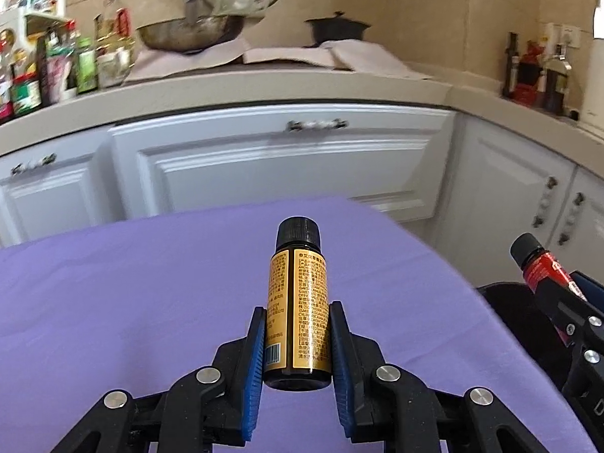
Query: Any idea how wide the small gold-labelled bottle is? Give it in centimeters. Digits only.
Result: 2.2
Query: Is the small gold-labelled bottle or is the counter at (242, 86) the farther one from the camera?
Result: counter
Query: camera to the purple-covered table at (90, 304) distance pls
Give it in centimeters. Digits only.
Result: 25.4
